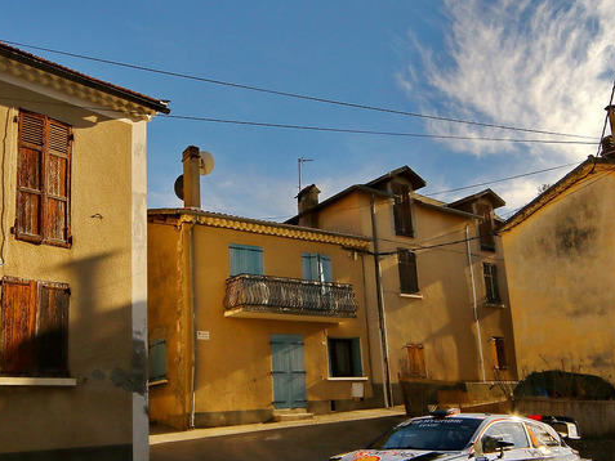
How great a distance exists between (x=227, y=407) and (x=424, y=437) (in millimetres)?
15559

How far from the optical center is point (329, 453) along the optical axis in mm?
16196

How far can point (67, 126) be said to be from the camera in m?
13.8

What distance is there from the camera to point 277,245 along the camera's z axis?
2636 cm

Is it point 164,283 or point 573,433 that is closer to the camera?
point 573,433

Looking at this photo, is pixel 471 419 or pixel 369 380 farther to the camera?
pixel 369 380

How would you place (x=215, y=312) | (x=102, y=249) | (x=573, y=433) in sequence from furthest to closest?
(x=215, y=312) → (x=102, y=249) → (x=573, y=433)

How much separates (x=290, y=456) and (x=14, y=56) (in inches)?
397

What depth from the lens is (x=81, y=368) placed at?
41.5ft

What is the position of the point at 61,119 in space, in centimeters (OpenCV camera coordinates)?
(-473, -213, 1369)

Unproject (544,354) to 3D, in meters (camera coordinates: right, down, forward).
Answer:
(7.62, 4.00, 22.30)

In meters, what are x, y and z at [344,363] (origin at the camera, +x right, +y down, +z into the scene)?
(1.47, 5.23, 27.29)

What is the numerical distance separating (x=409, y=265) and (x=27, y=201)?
19654mm

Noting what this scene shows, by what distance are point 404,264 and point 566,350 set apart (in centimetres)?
937

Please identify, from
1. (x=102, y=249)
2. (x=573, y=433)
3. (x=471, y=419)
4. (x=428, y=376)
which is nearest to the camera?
(x=471, y=419)

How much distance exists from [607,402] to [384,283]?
12566 millimetres

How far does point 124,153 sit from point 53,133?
1.51 meters

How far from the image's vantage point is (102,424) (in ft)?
41.7

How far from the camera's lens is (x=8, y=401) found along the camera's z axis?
458 inches

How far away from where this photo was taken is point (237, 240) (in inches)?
994

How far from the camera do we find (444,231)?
32.5 metres

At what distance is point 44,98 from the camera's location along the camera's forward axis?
44.3ft

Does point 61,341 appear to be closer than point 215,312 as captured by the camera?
Yes
